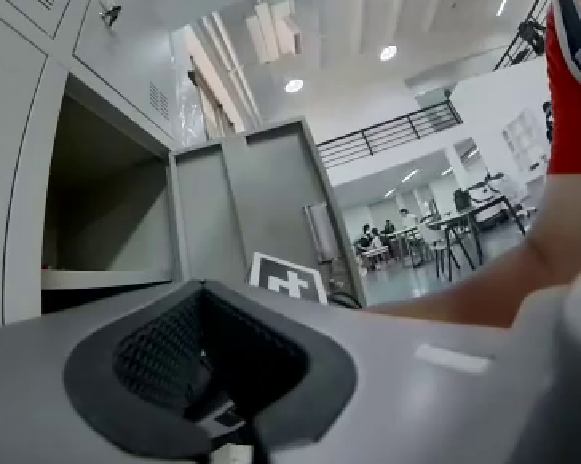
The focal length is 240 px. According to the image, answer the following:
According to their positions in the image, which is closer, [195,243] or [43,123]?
[43,123]

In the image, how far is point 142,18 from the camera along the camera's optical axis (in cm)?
32.0

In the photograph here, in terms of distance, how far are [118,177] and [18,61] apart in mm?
380

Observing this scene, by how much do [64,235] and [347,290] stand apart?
0.636 m

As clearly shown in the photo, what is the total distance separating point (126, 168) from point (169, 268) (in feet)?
0.788

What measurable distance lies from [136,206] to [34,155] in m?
0.330

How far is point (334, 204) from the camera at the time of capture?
0.392 metres

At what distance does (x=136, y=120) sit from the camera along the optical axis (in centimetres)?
27.6

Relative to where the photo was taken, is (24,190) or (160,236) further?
(160,236)

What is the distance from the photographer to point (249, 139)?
0.401 meters

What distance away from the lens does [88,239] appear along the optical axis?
43.2 cm

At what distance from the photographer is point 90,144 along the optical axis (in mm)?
284

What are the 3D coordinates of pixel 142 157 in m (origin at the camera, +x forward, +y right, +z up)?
(0.389, -0.281, 0.138)

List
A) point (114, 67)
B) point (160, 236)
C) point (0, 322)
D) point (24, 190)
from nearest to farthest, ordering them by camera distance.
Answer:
point (0, 322) → point (24, 190) → point (114, 67) → point (160, 236)

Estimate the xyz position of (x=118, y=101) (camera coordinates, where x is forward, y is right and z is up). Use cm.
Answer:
(23.5, -22.6, 17.3)

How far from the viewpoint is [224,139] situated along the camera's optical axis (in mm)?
390

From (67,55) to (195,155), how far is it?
26.9 centimetres

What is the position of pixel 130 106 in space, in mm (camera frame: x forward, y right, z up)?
(261, -226, 178)

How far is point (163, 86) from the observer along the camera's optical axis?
0.385 meters

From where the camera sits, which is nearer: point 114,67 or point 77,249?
point 114,67

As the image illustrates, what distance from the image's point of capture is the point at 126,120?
260mm

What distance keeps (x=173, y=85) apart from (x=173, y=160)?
0.225 metres

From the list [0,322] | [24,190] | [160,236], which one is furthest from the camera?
[160,236]
